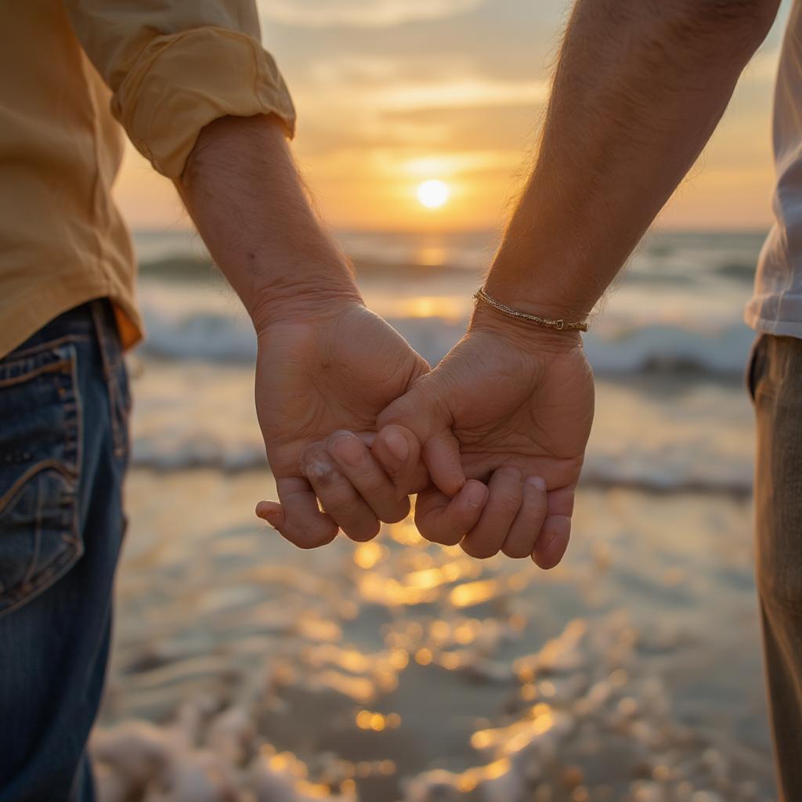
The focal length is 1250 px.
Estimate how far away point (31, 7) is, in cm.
78.6
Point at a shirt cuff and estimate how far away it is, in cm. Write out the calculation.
Position in the image: (196, 92)
Endpoints: (120, 120), (275, 63)
Size in the image = √((275 − 120)² + (120 − 63)²) = 165 px
True size ≈ 10.6 cm
Depth = focal length × true size ÷ size in the image = 1250 × 10.6 ÷ 165 = 80.3 cm
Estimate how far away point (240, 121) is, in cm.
81.4
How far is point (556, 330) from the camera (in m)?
0.828
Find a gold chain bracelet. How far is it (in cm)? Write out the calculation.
Position in the image: (526, 316)
Endpoints: (473, 297), (587, 330)
Size in the image = √((587 − 473)² + (330 − 297)²) = 119 px
True size ≈ 7.8 cm
Depth = focal length × true size ÷ size in the image = 1250 × 7.8 ÷ 119 = 81.9 cm
